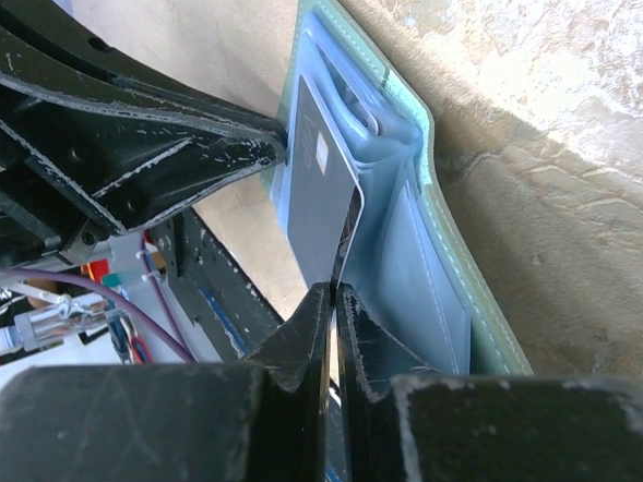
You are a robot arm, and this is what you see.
Query: Tell me the distance from the viewpoint to the spot at pixel (239, 225).
Result: ~27.1 centimeters
Query: Tell me how far it is between the spot at pixel (145, 226) and the spot at pixel (161, 94).
Result: ~6.1 centimeters
Query: is the spot at pixel (145, 226) further away than 30 centimeters from cam
Reply YES or NO.
Result: NO
Query: Does the spot at pixel (611, 303) or the spot at pixel (490, 457) sit farther from the camera?
Result: the spot at pixel (611, 303)
Query: By how much does the camera's distance to the spot at pixel (141, 344) exceed its distance to the spot at pixel (161, 94)?
Result: ~54.4 centimeters
Query: Along the viewing direction, how far away is the spot at pixel (428, 49)?
Result: ~12.0 centimeters
